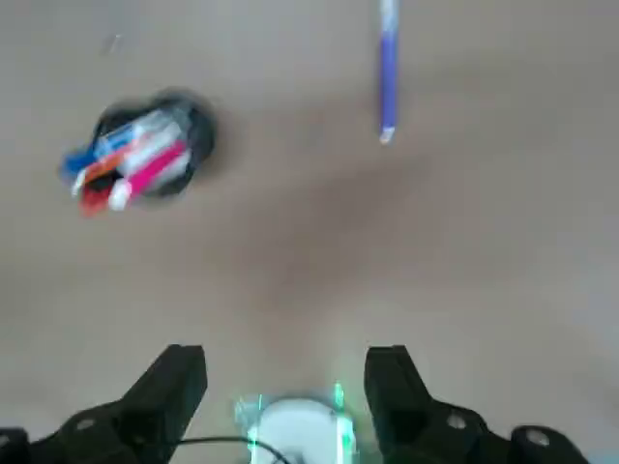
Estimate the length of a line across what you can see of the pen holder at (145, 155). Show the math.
True span: about 8.6 cm
Edge pixels: (124, 105), (154, 197)
Span in the image = sqrt((154 - 124)^2 + (197 - 105)^2) = 97 px
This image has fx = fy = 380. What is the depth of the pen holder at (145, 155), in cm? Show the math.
Depth = focal length * true span / span in the image = 380 * 8.6 / 97 = 33.7 cm
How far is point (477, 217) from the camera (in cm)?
46.3
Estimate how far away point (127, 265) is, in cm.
51.6
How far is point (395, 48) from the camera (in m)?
0.37
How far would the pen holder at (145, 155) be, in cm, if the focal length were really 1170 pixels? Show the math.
Depth = focal length * true span / span in the image = 1170 * 8.6 / 97 = 103.7 cm
